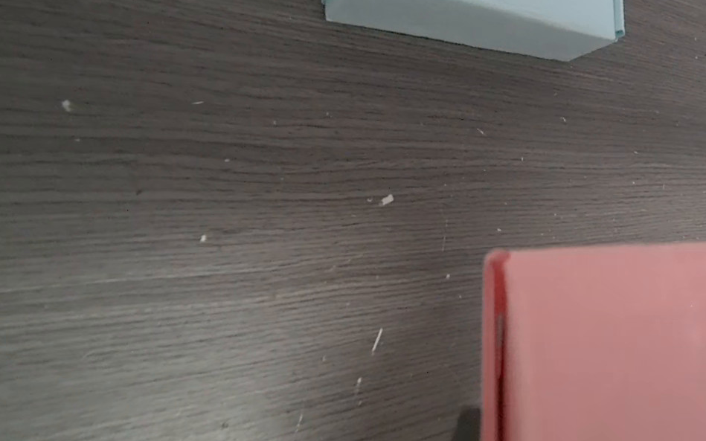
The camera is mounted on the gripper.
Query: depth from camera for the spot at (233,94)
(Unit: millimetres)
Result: 210 mm from the camera.
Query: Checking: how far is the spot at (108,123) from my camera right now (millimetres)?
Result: It's roughly 198 mm from the lens.
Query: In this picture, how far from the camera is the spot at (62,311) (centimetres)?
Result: Maybe 19.6 cm.
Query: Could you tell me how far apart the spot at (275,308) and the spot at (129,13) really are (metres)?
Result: I get 0.113 m.
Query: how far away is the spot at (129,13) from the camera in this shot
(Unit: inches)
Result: Its depth is about 7.8 in.
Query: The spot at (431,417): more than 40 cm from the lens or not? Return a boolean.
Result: false
